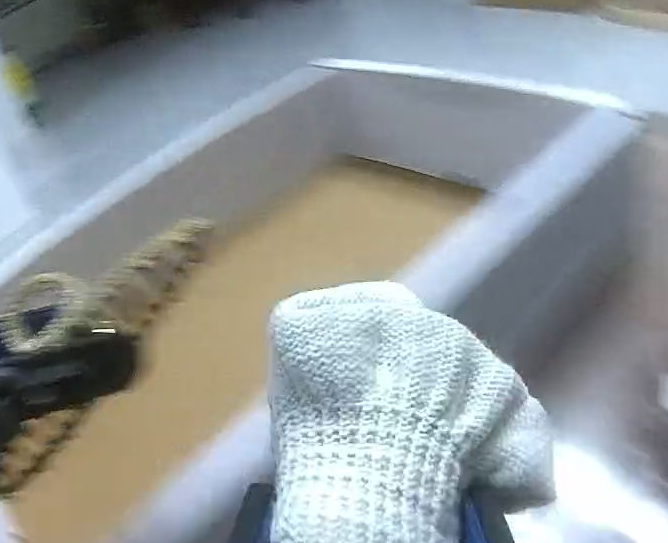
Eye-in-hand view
(1) checking depth order, pixel 626,242 or pixel 538,25 nearer the camera?
Solution: pixel 626,242
(2) depth from camera for pixel 56,192
(Unit: cm)
Solution: 247.3 centimetres
(3) How far into the scene is pixel 549,198, counting from the camera? (Unit: cm)
Solution: 32.5 centimetres
(4) How far from the camera would you say pixel 566,536 is? (Unit: cm)
Solution: 25.8 centimetres
(5) Camera-to-pixel 247,443 range? (Unit: cm)
Solution: 24.8 centimetres
(6) pixel 61,368 further than 10 centimetres from cam
Write 1 for yes and 0 for no.
Solution: 1
(7) If I drew a straight line from pixel 566,536 to pixel 549,198, how long would it be? (Unit: cm)
Solution: 18.0 centimetres
